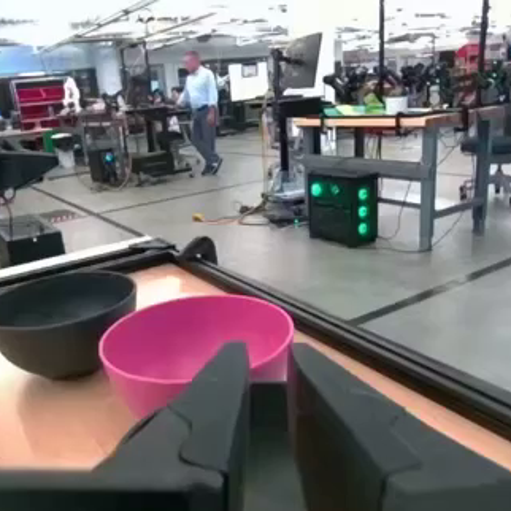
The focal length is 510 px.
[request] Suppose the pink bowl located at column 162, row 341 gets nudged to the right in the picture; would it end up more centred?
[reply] Yes
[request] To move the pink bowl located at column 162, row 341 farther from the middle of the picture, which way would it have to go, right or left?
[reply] Left
